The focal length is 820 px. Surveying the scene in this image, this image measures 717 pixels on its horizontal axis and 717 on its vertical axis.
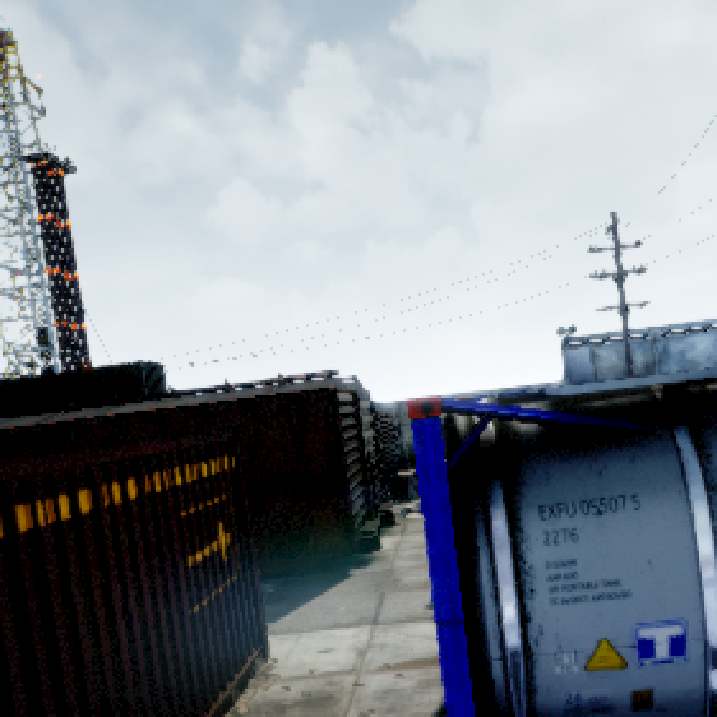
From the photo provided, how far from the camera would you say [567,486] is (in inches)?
213

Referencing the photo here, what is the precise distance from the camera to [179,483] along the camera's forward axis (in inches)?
313

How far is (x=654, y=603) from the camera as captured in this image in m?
5.16

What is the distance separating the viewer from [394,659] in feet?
30.7

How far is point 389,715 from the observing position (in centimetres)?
759

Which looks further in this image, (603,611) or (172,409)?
(172,409)

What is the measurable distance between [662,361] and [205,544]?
48.3 m

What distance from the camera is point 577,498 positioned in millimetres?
5371

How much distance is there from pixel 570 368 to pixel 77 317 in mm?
39180

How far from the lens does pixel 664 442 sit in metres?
5.49

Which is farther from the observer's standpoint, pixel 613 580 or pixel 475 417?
pixel 475 417

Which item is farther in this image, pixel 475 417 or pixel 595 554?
pixel 475 417

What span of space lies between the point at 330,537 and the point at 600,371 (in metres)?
40.3

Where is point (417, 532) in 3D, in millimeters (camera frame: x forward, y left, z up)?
(19042, -1411, -4213)

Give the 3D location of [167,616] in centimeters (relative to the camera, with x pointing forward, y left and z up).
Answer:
(709, 170, -232)

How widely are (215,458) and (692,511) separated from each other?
5594mm

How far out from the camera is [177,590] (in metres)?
7.43

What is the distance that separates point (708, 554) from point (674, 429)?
0.89 m

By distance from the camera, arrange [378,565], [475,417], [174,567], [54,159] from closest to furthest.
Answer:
1. [475,417]
2. [174,567]
3. [378,565]
4. [54,159]

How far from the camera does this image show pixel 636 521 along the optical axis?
5262 millimetres

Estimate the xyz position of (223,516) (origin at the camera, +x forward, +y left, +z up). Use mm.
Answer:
(9253, 1543, -1856)

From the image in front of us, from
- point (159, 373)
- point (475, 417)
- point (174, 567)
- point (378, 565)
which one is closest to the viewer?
point (475, 417)

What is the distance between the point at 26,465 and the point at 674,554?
4198mm
